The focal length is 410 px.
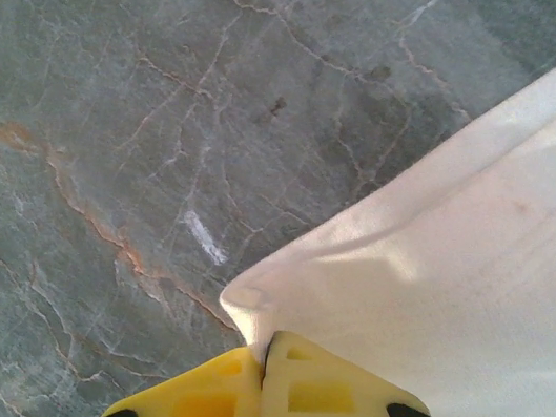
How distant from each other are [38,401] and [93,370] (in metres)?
0.026

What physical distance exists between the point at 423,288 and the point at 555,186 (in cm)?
3.3

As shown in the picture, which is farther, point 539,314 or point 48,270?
point 48,270

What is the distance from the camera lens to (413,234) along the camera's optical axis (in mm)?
93

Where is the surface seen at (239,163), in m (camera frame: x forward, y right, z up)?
(0.102, -0.010, 0.011)

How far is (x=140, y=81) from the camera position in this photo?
0.105 m

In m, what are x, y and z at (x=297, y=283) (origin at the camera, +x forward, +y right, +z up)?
(0.102, 0.005, -0.018)

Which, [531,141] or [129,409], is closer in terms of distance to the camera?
[129,409]

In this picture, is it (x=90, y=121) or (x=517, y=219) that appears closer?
(x=517, y=219)

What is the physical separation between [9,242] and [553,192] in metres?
0.143

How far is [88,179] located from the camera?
0.112 metres

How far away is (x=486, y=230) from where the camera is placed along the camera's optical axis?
8.9cm

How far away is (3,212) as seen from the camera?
0.121m

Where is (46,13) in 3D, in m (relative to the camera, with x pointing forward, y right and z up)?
(0.108, -0.063, 0.053)

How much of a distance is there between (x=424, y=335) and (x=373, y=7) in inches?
2.89

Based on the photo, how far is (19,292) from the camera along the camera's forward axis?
0.407 ft

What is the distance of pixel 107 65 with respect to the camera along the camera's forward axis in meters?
0.106

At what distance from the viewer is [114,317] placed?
11.7cm

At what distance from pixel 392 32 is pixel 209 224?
0.203ft

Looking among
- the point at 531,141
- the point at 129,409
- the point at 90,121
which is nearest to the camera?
the point at 129,409

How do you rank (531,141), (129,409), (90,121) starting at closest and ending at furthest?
(129,409)
(531,141)
(90,121)

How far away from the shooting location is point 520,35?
8.4 centimetres

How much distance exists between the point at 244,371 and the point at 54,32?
0.330 feet
